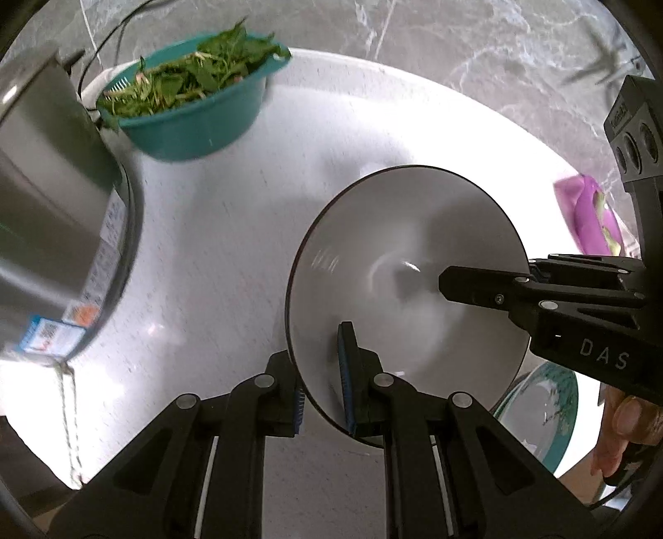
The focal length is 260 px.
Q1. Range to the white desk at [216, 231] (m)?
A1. 0.25

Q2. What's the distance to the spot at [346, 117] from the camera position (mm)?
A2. 338

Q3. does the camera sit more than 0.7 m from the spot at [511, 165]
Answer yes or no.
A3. No.

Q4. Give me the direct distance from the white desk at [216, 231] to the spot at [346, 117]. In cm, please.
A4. 25

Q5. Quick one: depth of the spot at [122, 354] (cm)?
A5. 19

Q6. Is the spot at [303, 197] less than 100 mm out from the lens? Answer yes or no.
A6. No.

